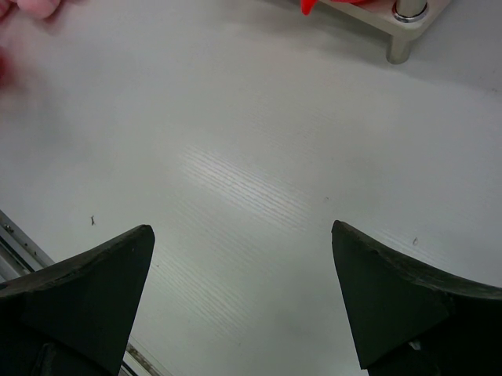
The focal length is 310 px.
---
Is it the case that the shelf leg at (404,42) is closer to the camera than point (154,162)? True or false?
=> True
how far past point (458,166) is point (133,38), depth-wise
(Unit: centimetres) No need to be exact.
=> Approx. 17 centimetres
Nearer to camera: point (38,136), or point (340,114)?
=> Point (340,114)
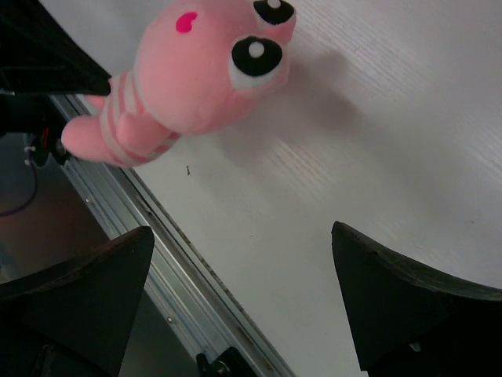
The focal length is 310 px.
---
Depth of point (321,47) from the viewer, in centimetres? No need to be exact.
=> Approx. 28 centimetres
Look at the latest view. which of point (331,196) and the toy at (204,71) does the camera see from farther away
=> Point (331,196)
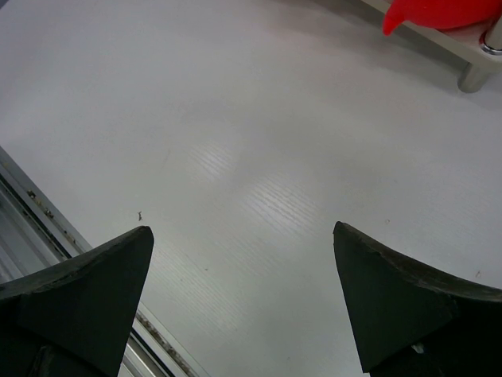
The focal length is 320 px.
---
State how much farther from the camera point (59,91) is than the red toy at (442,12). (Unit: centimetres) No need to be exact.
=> Approx. 23 centimetres
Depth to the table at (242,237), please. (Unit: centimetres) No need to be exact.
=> Approx. 36 centimetres
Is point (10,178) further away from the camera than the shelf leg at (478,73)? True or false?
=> True
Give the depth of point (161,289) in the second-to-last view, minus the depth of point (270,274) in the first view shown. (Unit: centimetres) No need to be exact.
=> 13 centimetres
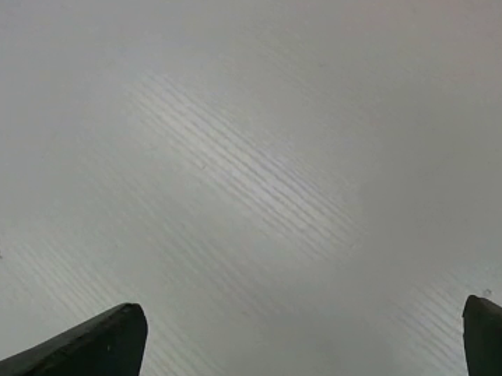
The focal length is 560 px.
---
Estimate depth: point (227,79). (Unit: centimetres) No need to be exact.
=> Approx. 35 centimetres
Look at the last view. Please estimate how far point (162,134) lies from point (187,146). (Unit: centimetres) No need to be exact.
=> Approx. 2 centimetres
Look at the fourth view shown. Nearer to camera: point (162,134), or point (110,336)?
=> Point (110,336)
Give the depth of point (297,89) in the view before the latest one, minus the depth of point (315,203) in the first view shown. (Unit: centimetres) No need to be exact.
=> 8 centimetres
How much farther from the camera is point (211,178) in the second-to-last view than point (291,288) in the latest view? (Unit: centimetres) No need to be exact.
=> 8 centimetres
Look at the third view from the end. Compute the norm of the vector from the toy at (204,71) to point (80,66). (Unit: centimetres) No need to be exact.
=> Approx. 15 centimetres
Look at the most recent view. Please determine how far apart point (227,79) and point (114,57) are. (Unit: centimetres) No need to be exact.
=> Approx. 8 centimetres
